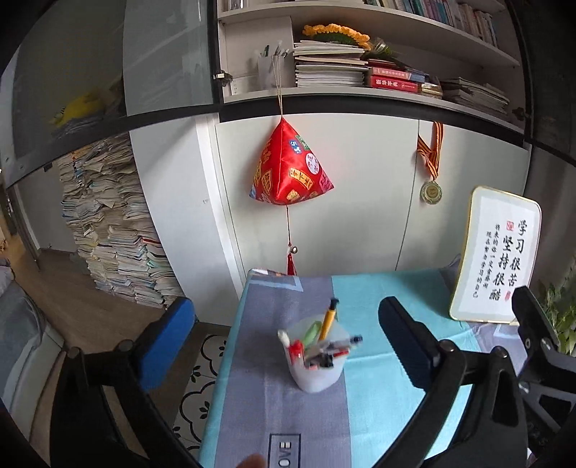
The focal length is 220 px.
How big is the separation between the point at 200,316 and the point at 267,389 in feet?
2.313

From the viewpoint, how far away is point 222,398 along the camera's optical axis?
235 millimetres

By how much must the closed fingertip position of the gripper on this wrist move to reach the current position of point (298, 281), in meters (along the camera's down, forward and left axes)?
(0.058, 0.304, -0.018)

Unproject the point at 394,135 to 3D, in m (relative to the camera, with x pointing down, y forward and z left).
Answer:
(-0.247, 0.464, -0.259)

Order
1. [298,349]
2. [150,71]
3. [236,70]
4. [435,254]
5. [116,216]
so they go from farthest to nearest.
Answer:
[116,216]
[435,254]
[236,70]
[150,71]
[298,349]

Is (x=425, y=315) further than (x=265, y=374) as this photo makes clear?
Yes

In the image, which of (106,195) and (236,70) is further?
(106,195)

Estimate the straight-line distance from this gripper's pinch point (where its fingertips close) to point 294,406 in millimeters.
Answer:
215

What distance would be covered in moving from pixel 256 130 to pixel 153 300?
1.009 meters

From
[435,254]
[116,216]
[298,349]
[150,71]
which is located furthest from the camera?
[116,216]

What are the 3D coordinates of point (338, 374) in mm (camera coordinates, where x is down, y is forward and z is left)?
(183, 243, -64)

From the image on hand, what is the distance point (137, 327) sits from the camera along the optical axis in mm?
888

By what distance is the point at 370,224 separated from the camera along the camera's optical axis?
60.3 cm

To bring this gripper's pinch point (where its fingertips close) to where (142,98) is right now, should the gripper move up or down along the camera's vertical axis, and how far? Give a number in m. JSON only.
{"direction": "up", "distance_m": 0.251}

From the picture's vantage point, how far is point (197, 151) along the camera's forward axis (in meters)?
0.472

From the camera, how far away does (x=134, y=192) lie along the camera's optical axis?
636mm

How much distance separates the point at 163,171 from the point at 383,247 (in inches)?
26.67

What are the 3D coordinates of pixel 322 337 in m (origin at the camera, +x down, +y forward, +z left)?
(0.112, 0.223, -0.037)

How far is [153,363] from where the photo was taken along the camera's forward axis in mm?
62

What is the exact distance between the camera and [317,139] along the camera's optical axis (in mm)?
495

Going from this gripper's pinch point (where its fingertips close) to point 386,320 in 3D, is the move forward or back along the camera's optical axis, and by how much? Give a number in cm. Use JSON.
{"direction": "back", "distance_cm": 3.3}

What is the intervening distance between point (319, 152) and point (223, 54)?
396mm

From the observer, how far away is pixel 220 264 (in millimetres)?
659

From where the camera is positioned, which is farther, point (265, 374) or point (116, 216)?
point (116, 216)

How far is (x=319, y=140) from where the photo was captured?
496 millimetres

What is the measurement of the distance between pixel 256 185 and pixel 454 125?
0.566 meters

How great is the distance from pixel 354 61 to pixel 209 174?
482 mm
